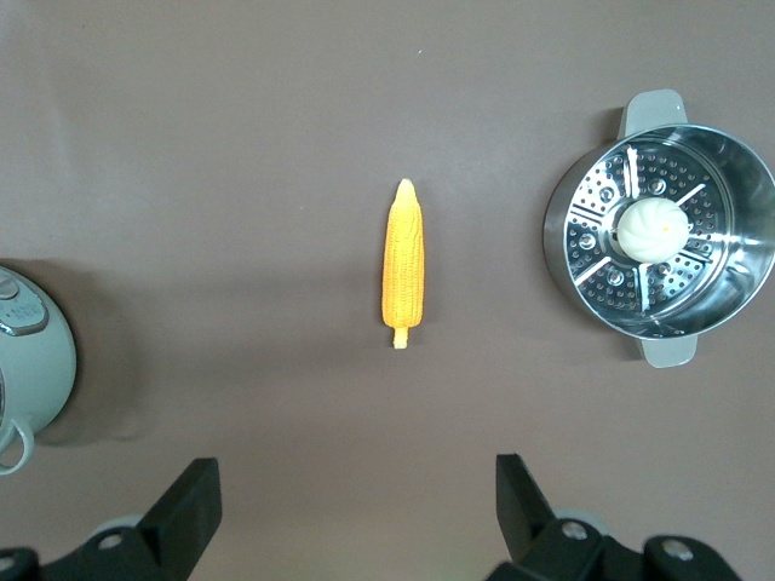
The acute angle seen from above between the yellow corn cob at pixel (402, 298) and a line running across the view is 89°.
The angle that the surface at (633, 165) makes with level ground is 2°.
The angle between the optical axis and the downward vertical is 10°.
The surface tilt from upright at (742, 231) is 25°.
